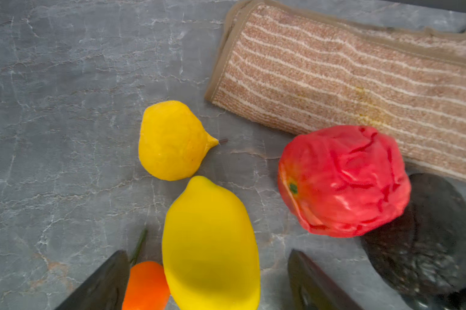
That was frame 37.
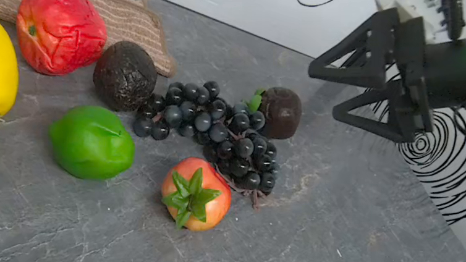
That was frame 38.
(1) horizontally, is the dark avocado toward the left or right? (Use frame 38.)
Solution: Left.
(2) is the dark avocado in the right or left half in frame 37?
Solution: Right.
